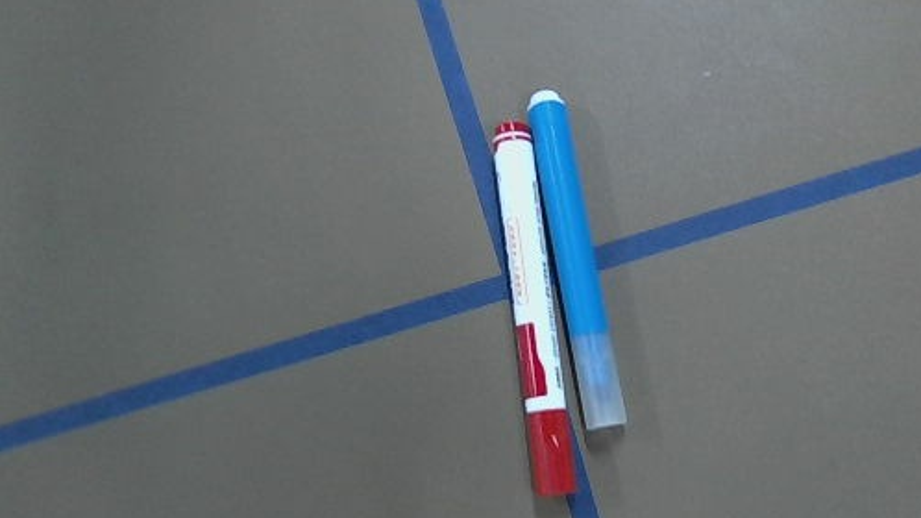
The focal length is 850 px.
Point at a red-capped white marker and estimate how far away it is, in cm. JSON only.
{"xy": [537, 343], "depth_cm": 31.8}
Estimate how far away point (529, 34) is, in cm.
35.3
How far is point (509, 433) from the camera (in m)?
0.327
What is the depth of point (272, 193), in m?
0.348
